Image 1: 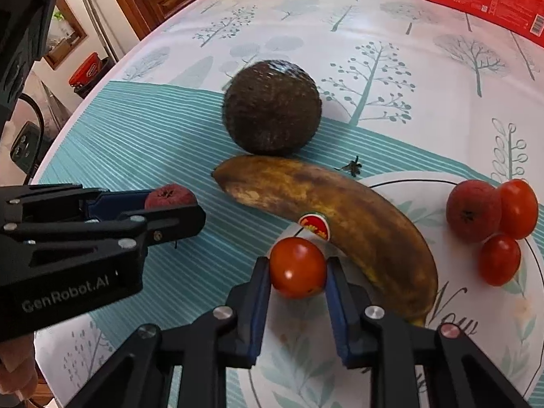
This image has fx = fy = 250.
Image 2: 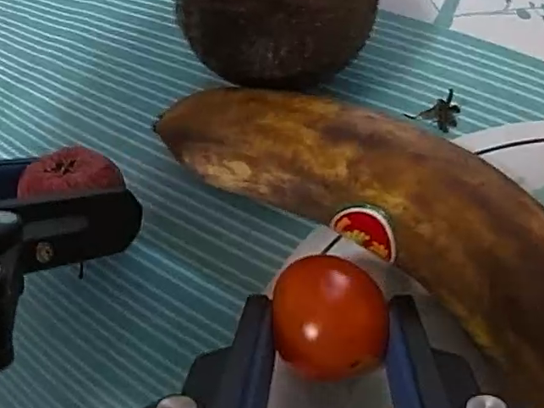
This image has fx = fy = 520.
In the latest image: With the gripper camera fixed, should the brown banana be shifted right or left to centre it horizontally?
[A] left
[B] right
A
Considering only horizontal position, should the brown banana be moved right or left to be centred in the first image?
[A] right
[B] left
B
